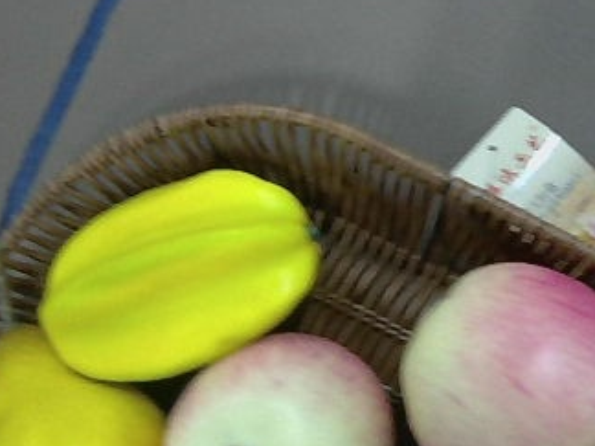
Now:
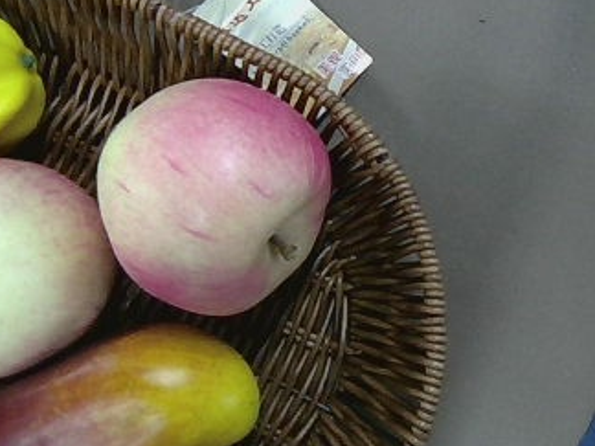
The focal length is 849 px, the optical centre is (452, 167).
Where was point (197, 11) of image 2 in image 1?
[466, 170]
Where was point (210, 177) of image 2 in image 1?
[553, 397]
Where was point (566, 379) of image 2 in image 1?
out of view
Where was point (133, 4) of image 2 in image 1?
[420, 177]
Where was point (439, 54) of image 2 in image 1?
out of view
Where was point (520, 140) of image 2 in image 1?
out of view
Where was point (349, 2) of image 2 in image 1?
out of view
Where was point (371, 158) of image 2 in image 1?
out of view
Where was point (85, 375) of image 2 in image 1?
out of view
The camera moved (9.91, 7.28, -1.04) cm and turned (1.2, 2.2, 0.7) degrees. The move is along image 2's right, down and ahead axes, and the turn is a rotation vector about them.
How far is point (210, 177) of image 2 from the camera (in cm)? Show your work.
In image 1: (553, 397)
Lens distortion: small
With the camera's turn undone = (553, 397) rotated by (-1.2, -2.2, -0.7) degrees = (523, 414)
Shift in x = 523 - 210 = 313 px
Pixels from centre = 523 - 452 = 71 px
Depth = (focal length * move right - pixels from centre * move ahead) / shift = (849 * 9.91 - 71 * (-1.04)) / 313 = (8413.59 - (-73.84)) / 313 = 8487.43 / 313 = 27.1 cm
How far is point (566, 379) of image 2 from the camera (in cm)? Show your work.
In image 1: out of view, so can't triangulate
Estimated depth ≈ 34.8 cm
